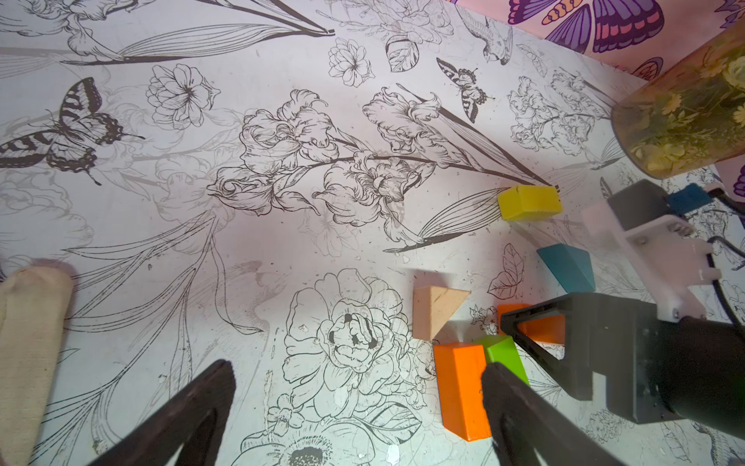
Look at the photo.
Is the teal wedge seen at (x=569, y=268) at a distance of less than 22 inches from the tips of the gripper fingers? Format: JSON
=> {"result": true}
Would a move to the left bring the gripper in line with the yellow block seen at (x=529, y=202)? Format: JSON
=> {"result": false}
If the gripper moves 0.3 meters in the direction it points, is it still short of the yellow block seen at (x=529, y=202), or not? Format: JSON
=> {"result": false}
